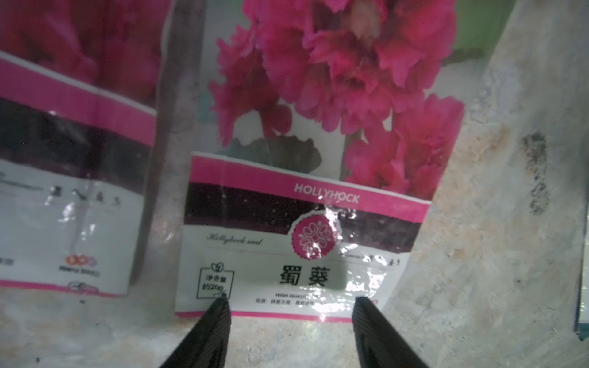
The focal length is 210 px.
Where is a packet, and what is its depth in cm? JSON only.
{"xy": [334, 95], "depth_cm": 7.9}
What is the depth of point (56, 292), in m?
0.08
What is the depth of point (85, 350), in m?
0.09
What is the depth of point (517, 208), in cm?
12.5
